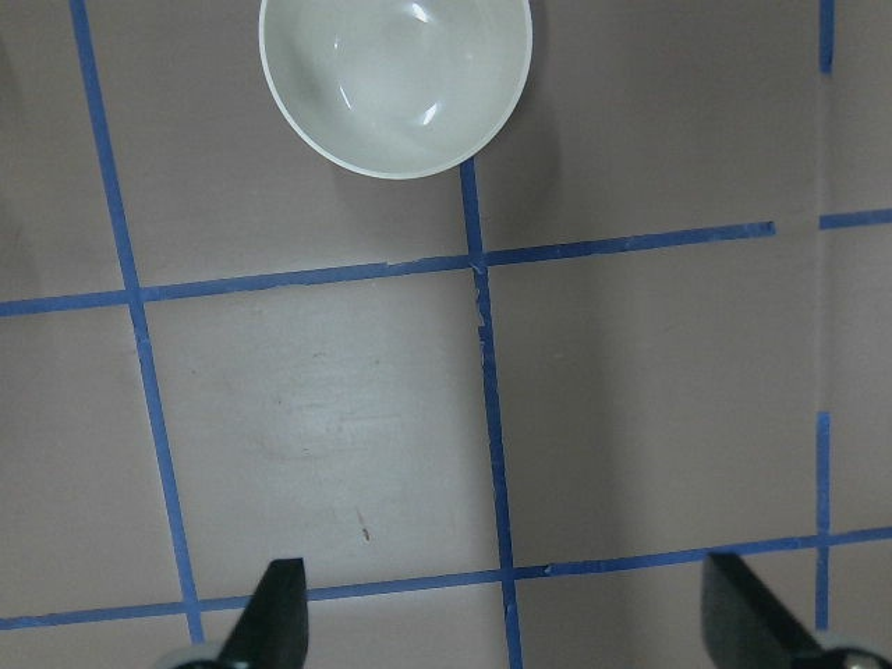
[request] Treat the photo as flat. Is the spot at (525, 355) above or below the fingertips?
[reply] In the photo, the spot at (525, 355) is above the fingertips.
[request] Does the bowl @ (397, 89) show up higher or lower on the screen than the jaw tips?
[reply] The bowl @ (397, 89) is higher in the picture.
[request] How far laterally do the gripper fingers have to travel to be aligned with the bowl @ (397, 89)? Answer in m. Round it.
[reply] It comes to 0.05 m left.
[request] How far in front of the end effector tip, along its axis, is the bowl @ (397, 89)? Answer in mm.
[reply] 287 mm or so.
